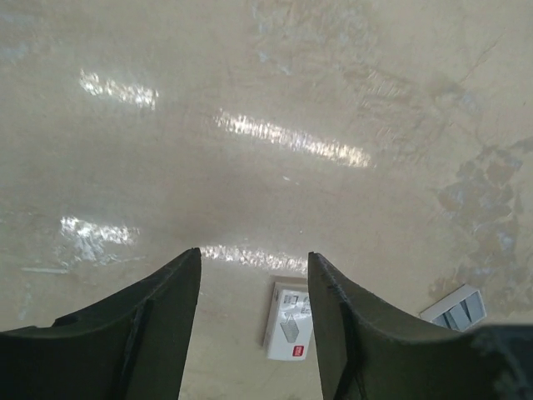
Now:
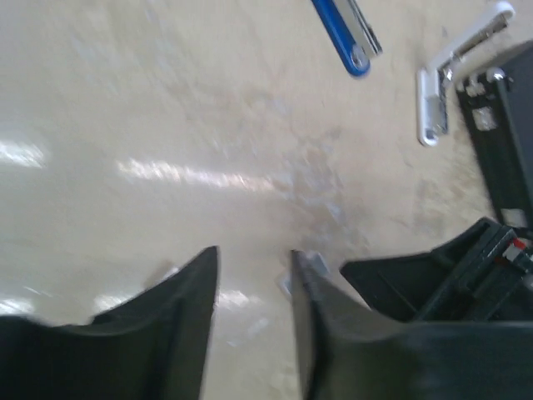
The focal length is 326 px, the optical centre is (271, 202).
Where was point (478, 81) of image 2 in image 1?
out of view
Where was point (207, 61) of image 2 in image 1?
[396, 40]
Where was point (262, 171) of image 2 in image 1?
[432, 183]
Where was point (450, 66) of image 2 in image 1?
out of view
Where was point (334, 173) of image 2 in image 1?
[515, 195]
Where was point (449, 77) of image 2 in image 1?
out of view
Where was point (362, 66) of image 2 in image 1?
out of view
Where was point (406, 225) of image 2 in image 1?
out of view
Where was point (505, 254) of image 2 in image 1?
moved
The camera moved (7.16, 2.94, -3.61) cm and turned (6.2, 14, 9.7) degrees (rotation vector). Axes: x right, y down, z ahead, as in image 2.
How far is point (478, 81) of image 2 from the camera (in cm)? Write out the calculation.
Same point in image 1: out of view, so can't triangulate
Depth ≈ 45.9 cm
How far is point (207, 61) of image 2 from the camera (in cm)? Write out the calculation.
Same point in image 1: (396, 40)
Lens distortion: small
Without the rotation = (396, 40) rotated by (-6.2, -14, -9.7) degrees = (285, 78)
Disparity in x = 285 − 207 = 78 px
Pixels from centre = 285 − 271 = 14 px
Depth = (focal length × move right − pixels from centre × move ahead) ÷ disparity = (326 × 7.16 − 14 × (-3.61)) ÷ 78 = (2334.16 − (-50.54)) ÷ 78 = 2384.7 ÷ 78 = 30.6 cm
